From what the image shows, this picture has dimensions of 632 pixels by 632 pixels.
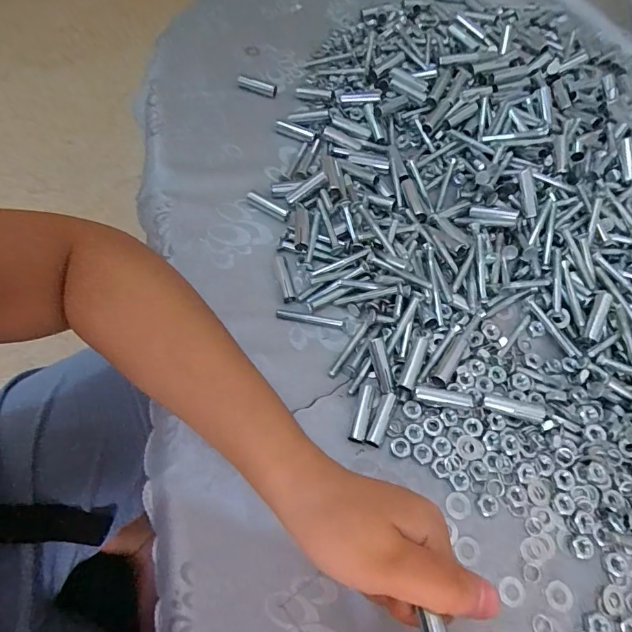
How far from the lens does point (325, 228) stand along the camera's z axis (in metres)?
0.369

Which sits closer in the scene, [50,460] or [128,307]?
[128,307]

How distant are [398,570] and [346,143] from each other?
13.93 inches

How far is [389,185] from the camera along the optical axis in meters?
0.392

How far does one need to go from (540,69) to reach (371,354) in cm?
36.9

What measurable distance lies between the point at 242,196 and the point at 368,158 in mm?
128

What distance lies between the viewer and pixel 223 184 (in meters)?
0.387

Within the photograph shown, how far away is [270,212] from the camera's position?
1.219ft

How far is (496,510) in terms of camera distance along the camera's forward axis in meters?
0.279

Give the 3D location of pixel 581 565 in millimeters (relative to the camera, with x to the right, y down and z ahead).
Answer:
(166, 156, 269)

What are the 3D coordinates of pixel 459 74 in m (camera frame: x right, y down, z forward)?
(0.144, -0.242, 0.432)

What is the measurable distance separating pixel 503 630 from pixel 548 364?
6.95 inches

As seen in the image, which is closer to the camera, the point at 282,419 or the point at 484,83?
the point at 282,419

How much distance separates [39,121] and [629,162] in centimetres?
154.4

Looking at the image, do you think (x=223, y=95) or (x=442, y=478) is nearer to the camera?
(x=442, y=478)

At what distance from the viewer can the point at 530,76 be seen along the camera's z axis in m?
0.446

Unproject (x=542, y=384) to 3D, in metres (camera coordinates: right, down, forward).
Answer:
(0.167, 0.050, 0.317)

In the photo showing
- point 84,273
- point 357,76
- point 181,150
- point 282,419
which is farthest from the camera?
point 357,76

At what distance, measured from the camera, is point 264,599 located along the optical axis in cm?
24.6

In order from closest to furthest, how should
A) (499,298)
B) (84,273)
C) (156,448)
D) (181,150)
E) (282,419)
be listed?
(282,419)
(84,273)
(156,448)
(499,298)
(181,150)

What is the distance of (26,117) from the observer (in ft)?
4.282

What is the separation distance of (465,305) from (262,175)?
0.694 ft

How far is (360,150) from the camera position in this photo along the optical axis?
412mm
